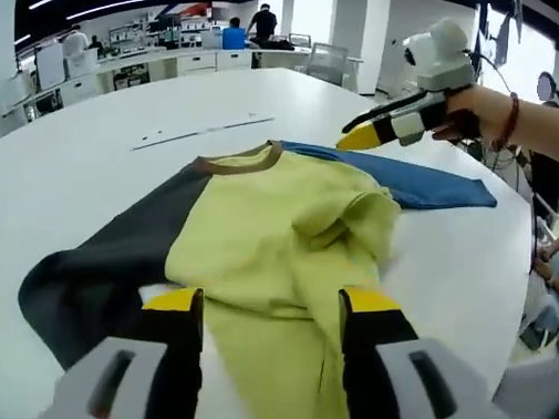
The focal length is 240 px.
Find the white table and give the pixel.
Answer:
(48, 176)

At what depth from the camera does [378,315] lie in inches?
3.48

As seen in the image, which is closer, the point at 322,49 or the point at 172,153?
the point at 172,153

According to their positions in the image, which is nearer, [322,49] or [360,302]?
[360,302]

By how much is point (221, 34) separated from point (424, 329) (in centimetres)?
287.3

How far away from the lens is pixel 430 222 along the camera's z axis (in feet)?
0.893

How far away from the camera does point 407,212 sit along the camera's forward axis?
28.5 cm

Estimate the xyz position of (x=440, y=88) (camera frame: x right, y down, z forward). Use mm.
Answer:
(169, -120, 175)

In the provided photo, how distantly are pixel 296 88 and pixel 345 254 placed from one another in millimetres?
685

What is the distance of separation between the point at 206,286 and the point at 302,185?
16.9 centimetres

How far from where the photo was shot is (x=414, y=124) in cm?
20.3

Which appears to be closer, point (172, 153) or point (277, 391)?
point (277, 391)

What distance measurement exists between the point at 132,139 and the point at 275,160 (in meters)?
0.283

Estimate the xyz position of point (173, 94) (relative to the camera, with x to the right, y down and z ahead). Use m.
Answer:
(-0.320, -0.344, 0.594)

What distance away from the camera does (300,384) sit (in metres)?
0.131

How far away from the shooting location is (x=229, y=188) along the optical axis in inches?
10.84

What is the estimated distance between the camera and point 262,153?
35.0 centimetres

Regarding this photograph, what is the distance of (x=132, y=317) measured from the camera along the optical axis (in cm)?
14.8
